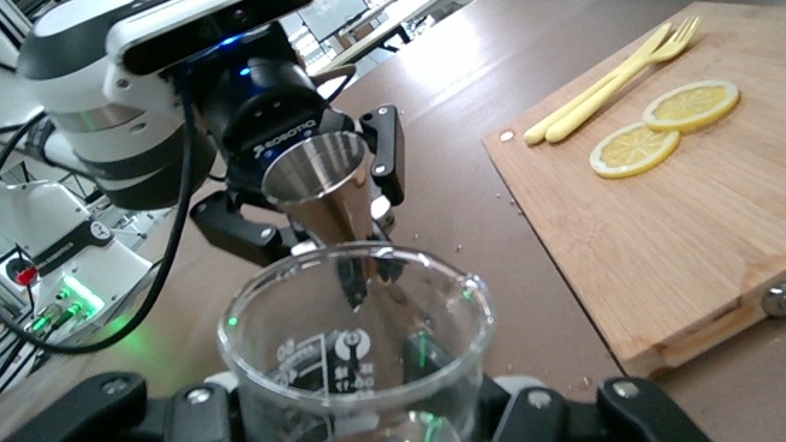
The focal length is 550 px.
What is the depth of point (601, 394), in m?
0.107
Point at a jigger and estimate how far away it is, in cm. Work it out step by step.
Position in the image: (320, 181)
Endpoints: (263, 192), (371, 186)
Size in pixels = sqrt((371 - 263)**2 + (192 - 186)**2) = 108 px
Actual size ~ 4.5 cm
Distance from the camera = focal length * actual size / size in pixels = 550 * 4.5 / 108 = 22.9 cm
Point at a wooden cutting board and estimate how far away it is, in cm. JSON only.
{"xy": [670, 252], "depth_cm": 25.9}
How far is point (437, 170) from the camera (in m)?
0.592
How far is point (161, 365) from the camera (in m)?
0.585
